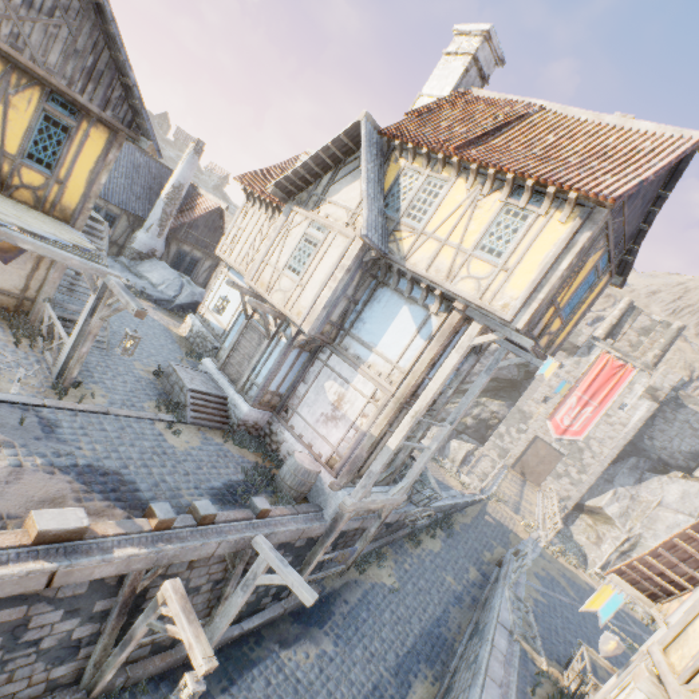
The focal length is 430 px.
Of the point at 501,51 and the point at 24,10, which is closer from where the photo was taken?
the point at 24,10

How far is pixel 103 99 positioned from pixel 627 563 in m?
16.2

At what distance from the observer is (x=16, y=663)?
5970 millimetres

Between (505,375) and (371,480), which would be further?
(505,375)

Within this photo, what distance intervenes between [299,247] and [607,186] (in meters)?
8.06

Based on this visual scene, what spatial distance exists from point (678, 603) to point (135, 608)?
10.9 m

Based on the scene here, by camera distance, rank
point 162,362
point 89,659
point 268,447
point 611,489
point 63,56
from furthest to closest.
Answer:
point 611,489 > point 162,362 > point 268,447 > point 63,56 > point 89,659

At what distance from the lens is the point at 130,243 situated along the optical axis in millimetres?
22972

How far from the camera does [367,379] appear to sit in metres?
12.3

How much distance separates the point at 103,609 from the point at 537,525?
81.2 ft

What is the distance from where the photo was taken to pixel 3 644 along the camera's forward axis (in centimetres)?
571

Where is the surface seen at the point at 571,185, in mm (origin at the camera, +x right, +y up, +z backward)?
(4664, 3447, -9749)

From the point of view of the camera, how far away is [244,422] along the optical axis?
13.0 m

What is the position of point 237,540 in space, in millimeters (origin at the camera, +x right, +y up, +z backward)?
(-2383, -4054, -8677)

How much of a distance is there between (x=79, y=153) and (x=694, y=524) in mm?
15864

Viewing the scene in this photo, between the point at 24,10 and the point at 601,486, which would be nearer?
the point at 24,10

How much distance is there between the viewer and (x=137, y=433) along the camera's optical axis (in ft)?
32.8

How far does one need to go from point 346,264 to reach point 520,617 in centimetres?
1213

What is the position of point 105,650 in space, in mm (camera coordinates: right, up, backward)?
(-4416, -5431, -7084)

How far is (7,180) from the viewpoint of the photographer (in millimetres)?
10000

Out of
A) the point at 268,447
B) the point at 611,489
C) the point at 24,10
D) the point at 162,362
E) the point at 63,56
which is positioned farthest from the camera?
the point at 611,489

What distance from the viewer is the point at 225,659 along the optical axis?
958 cm

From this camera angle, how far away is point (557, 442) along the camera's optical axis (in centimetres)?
4079
